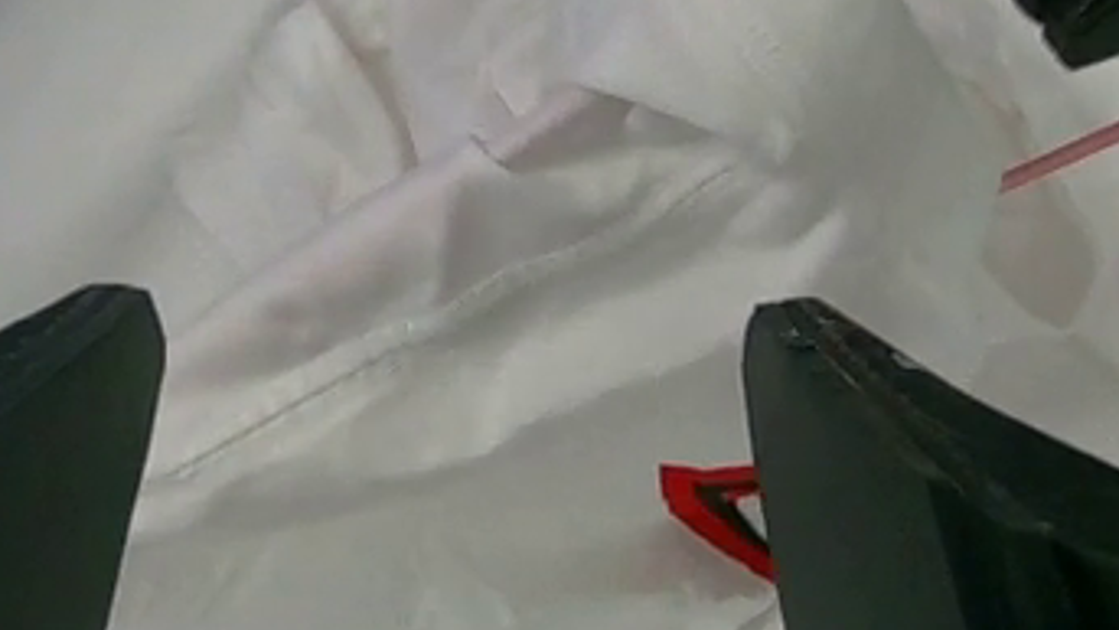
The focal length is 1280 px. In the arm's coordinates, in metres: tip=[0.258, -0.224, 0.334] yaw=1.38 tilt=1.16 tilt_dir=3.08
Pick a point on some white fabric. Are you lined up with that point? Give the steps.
White fabric: pixel (624, 96)
Going straight down, the gripper lands at: (577, 379)
Gap right in the image: about 0.017 m
Gap up in the image: about 0.035 m
Image right, in the arm's axes = (cos(yaw), sin(yaw)) = (cos(1.38), sin(1.38)) = (0.190, 0.982)
Image up, in the arm's axes = (-sin(yaw), cos(yaw)) = (-0.982, 0.190)
Move = gap right * image right + gap up * image up = 0.017 * (0.190, 0.982) + 0.035 * (-0.982, 0.190) = (-0.031, 0.023) m
Target = tip + move = (0.258, -0.224) + (-0.031, 0.023) = (0.227, -0.201) m
Length of the move = sqrt((-0.031)^2 + 0.023^2) = 0.039 m
Lined up (within 0.02 m)? 0.039 >= 0.02, so no
